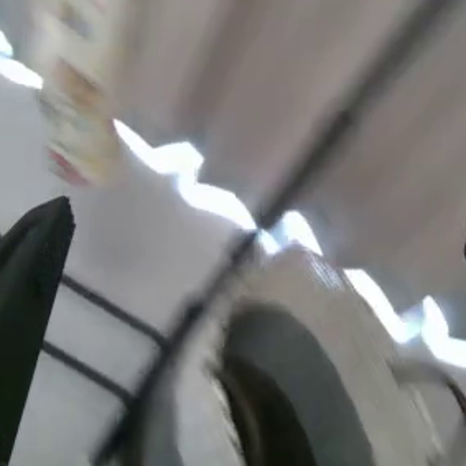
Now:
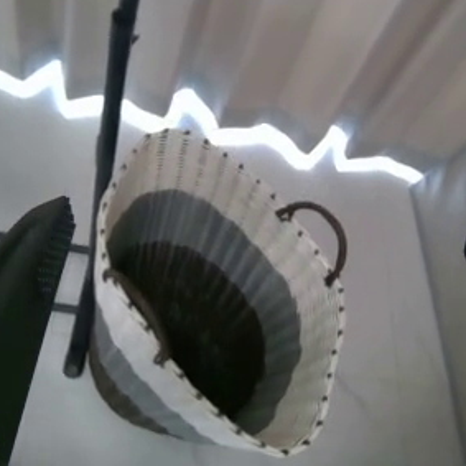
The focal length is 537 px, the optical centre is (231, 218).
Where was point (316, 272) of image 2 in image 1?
[421, 451]
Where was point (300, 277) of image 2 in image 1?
[396, 451]
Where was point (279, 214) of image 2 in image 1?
[394, 373]
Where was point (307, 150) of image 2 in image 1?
[402, 317]
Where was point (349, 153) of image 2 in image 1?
[448, 338]
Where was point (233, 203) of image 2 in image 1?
[341, 342]
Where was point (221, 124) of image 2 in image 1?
[329, 262]
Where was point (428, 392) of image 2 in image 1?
out of view
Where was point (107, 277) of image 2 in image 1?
[212, 370]
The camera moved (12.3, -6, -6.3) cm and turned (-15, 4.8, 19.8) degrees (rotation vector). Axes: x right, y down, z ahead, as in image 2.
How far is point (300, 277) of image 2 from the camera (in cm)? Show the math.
Same point in image 1: (396, 451)
Lens distortion: small
With the camera's turn undone = (396, 451) rotated by (15, -4.8, -19.8) degrees = (380, 242)
Disparity in x = 380 - 300 = 80 px
Pixels from centre = 380 - 231 = 149 px
Depth = (focal length * move right - pixels from centre * move ahead) / disparity = (537 * 12.3 - 149 * (-6.3)) / 80 = (6605.1 - (-938.7)) / 80 = 7543.8 / 80 = 94.3 cm
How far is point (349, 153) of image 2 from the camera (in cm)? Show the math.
Same point in image 1: (448, 338)
Lens distortion: small
With the camera's turn undone = (448, 338) rotated by (15, -4.8, -19.8) degrees = (400, 127)
Disparity in x = 400 - 349 = 51 px
Pixels from centre = 400 - 231 = 169 px
Depth = (focal length * move right - pixels from centre * move ahead) / disparity = (537 * 12.3 - 169 * (-6.3)) / 51 = (6605.1 - (-1064.7)) / 51 = 7669.8 / 51 = 150.4 cm
